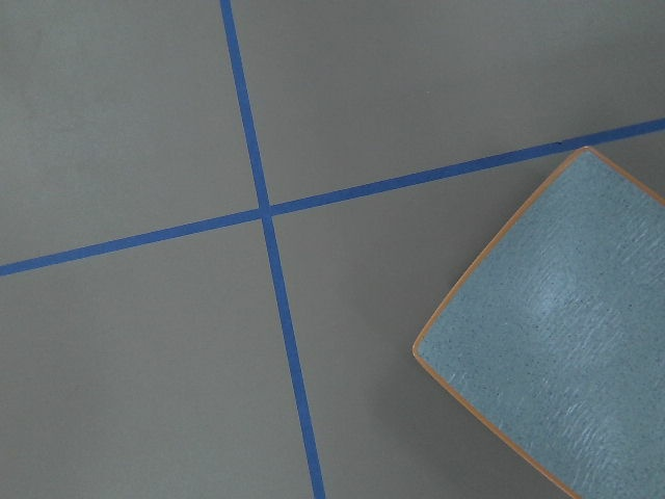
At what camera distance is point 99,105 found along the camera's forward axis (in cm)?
47.0

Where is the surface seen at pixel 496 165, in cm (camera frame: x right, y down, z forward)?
(14.5, -7.6, 42.7)

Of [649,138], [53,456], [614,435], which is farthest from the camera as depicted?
[53,456]

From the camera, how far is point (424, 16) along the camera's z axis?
0.444m

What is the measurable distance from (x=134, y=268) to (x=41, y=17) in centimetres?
27.6

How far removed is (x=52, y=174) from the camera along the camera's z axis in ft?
1.542

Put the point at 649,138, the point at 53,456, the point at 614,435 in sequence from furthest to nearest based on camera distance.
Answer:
the point at 53,456, the point at 649,138, the point at 614,435

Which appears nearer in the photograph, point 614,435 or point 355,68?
point 614,435

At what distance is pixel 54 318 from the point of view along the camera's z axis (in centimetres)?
45.9

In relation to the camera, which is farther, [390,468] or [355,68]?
[355,68]

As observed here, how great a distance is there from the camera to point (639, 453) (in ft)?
1.126

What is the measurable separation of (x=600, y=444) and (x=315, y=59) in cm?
39.6

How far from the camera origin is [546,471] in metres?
0.350

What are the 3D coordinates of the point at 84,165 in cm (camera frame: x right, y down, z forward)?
(-24.0, -8.3, 46.7)

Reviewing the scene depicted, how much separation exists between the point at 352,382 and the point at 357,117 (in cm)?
23.9

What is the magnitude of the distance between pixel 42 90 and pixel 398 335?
1.382 feet

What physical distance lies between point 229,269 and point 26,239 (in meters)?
0.205

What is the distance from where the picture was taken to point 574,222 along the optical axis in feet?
1.187

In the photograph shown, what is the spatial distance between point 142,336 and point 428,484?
28.9 centimetres

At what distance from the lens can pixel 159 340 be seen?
44.8 centimetres

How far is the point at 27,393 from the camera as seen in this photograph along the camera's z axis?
45.7 centimetres

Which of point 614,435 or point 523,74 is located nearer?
point 614,435

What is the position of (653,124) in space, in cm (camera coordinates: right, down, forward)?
(27.8, -11.0, 41.6)
